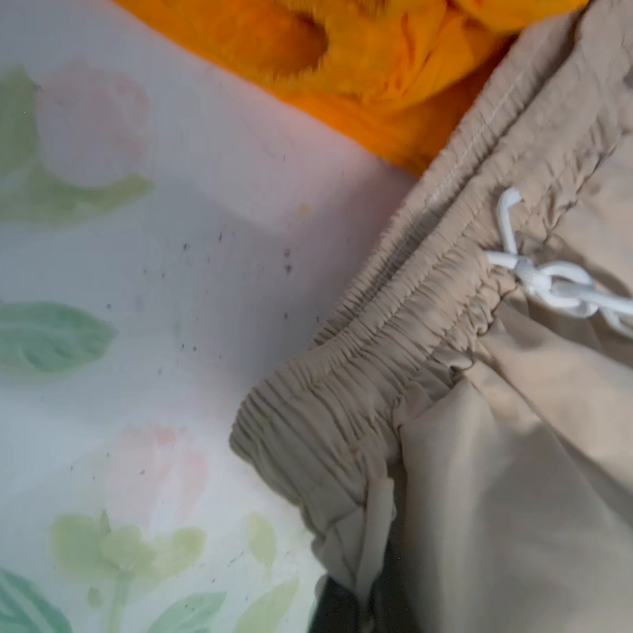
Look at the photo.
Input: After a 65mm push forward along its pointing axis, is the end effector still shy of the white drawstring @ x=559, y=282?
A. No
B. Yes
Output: B
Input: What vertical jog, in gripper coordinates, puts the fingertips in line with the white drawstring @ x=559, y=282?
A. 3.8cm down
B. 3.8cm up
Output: B
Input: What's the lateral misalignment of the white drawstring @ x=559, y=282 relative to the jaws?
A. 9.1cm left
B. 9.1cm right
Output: B
